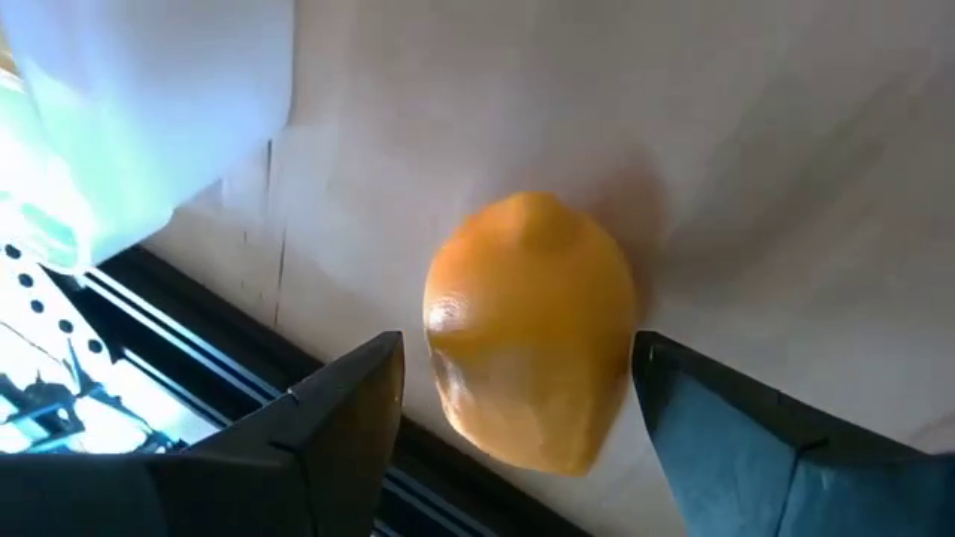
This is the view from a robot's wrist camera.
Estimate the vertical offset, in the gripper frame, from the end-effector axis to the yellow lemon at [528, 288].
(A) up by 2.0 centimeters
(B) down by 2.0 centimeters
Answer: (A)
Camera distance of the yellow lemon at [528, 288]?
(A) 9.4 centimeters
(B) 5.4 centimeters
(C) 16.3 centimeters
Answer: (A)
